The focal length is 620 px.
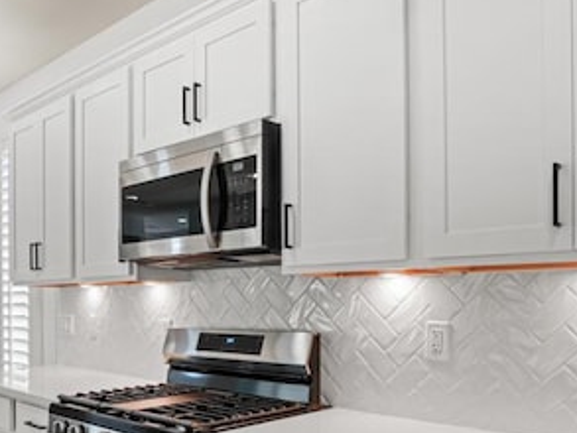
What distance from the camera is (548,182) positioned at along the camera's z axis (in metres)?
1.61

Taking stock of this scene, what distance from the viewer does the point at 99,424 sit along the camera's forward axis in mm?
2065

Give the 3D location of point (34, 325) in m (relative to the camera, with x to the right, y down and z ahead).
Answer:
(-1.66, 0.71, 3.80)

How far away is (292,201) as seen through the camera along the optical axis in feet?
6.93

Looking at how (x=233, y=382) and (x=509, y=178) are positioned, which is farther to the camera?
(x=233, y=382)

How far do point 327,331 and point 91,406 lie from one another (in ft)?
3.03

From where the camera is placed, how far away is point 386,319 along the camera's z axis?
217 centimetres

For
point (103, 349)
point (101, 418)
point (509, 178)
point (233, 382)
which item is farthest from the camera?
point (103, 349)

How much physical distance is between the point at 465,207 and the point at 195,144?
1.07m

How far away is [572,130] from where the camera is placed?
1.60 meters

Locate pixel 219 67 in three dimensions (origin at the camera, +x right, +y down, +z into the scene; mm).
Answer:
(-270, -550, 2394)

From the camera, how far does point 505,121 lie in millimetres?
1705

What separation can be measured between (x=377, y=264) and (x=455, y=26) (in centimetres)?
68

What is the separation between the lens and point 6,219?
4108mm

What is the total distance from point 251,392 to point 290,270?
2.04ft

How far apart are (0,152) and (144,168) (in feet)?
7.13

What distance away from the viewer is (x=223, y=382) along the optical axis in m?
2.51

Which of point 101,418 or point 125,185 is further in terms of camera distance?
point 125,185

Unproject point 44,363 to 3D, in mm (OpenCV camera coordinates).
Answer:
(-1552, 927, 3674)

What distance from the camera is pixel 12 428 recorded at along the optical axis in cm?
263

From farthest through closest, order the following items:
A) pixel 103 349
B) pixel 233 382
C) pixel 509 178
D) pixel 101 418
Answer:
pixel 103 349, pixel 233 382, pixel 101 418, pixel 509 178

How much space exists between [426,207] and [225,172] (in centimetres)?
76

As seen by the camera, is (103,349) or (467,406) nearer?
(467,406)
